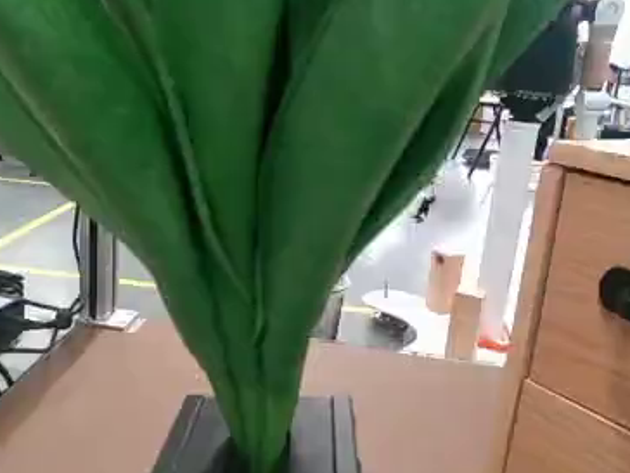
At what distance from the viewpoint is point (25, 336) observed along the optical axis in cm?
79.1

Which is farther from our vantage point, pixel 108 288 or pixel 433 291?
pixel 433 291

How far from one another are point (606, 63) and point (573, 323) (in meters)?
2.11

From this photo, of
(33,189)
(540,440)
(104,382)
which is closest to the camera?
(540,440)

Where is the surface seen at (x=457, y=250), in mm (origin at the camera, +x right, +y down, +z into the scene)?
(584, 56, 2750)

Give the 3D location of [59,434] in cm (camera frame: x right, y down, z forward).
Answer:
(-24.2, 18.7, 63.6)

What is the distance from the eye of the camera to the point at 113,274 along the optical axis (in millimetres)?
874

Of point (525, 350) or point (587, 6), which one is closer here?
point (525, 350)

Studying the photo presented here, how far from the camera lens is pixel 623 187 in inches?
15.78

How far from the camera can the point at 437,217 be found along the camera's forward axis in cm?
479.6

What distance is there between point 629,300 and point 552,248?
0.246 ft

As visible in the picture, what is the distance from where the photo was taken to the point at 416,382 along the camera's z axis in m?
0.79

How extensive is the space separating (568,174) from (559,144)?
0.02m

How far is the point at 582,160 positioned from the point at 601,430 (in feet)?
0.57

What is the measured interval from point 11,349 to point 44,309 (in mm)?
92

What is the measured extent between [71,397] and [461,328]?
1825 mm

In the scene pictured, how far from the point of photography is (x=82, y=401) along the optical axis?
69.1 cm

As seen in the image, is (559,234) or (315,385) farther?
(315,385)

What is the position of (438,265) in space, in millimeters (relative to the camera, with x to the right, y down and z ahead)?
(502, 119, 2728)

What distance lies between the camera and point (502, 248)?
2.52m

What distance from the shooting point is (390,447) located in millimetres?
660

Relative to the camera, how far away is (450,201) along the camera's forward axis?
5334 millimetres

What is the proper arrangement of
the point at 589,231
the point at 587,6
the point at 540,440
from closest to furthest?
the point at 589,231
the point at 540,440
the point at 587,6
